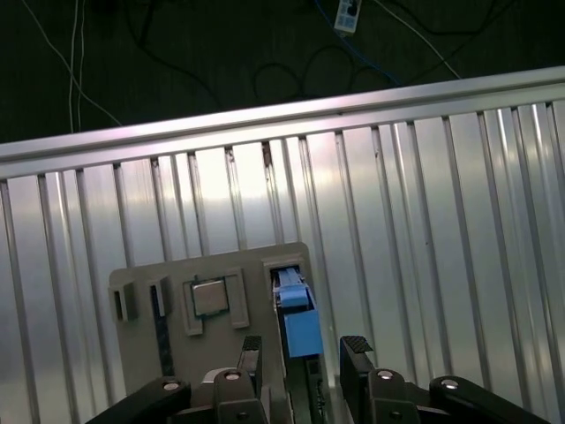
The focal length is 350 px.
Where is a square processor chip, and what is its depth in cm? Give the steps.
Pixel: (210, 298)
Edges: (207, 282), (212, 315)
Span in pixels = √((212 − 207)² + (315 − 282)²) = 33 px
Real span ≈ 3.4 cm
Distance from the camera = focal length × real span ÷ span in pixels = 350 × 3.4 ÷ 33 = 36.1 cm
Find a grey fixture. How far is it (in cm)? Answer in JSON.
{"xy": [137, 354], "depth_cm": 35.7}
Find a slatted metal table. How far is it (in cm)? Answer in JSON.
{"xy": [424, 222], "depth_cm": 38.3}
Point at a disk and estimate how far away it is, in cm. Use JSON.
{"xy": [302, 329], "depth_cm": 21.3}
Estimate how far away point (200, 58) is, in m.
1.213
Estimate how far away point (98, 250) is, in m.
0.369
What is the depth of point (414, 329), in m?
0.376
